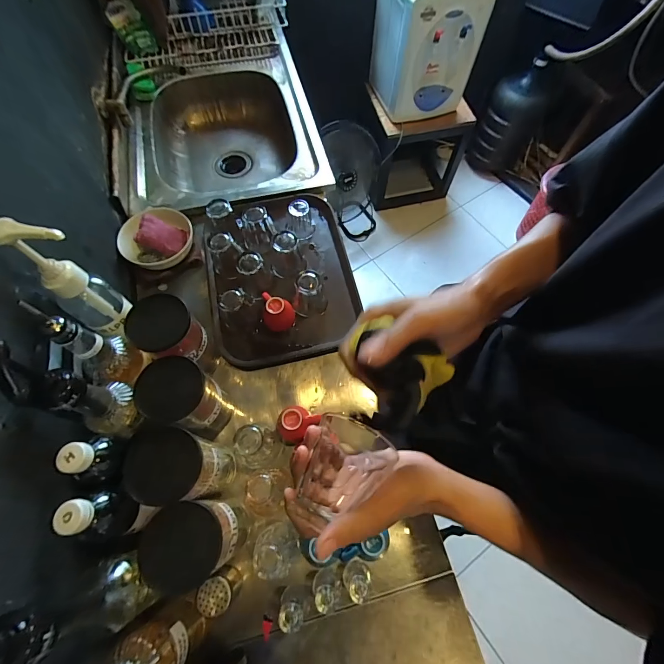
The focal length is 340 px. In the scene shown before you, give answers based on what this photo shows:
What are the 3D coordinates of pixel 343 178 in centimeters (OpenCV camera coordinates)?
(4.8, -64.5, 144.0)

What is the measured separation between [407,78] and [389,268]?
0.78 meters

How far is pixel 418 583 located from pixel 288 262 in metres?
0.63

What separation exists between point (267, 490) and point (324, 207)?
2.051 ft

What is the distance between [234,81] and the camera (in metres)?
1.05

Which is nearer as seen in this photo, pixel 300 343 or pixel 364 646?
pixel 364 646

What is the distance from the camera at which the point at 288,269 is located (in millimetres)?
756

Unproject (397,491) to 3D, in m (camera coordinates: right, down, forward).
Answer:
(0.053, 0.130, 0.278)

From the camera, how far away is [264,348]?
2.273 ft

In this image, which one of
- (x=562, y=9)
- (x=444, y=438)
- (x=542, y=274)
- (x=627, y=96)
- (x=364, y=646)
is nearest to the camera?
(x=542, y=274)

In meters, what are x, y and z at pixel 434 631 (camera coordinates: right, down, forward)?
(0.151, 0.444, 0.506)

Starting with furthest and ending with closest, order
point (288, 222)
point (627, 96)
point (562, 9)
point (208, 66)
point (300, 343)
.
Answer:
point (627, 96), point (562, 9), point (208, 66), point (288, 222), point (300, 343)

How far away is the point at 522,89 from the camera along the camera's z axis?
62.75 inches

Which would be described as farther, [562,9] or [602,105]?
[602,105]

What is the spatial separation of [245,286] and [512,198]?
5.766 feet

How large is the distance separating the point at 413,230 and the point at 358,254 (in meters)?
0.34

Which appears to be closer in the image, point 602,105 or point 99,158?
point 99,158

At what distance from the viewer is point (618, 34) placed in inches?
44.05

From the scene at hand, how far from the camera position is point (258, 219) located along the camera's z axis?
2.345 ft

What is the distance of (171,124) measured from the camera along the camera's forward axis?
1.02 meters

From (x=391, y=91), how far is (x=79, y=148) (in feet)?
4.50

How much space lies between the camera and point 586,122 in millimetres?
1569

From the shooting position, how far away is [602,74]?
4.598ft
